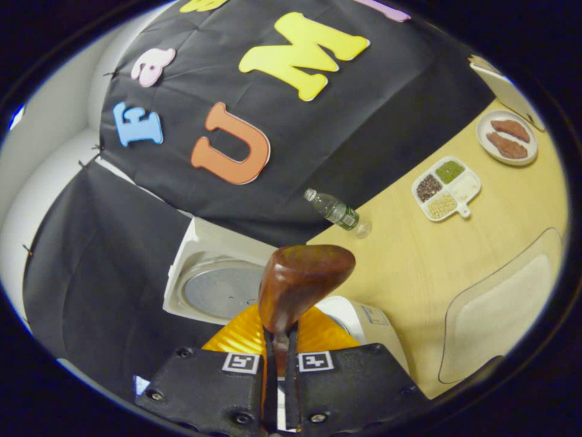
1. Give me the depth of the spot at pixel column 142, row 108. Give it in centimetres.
52.0 centimetres
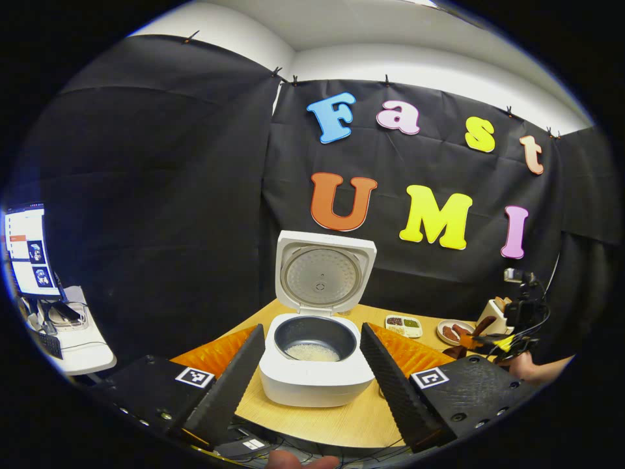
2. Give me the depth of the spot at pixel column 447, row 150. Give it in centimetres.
75.2 centimetres
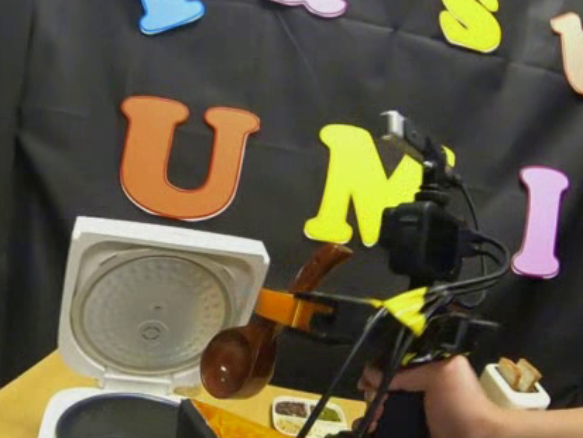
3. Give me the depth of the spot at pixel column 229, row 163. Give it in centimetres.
98.4 centimetres
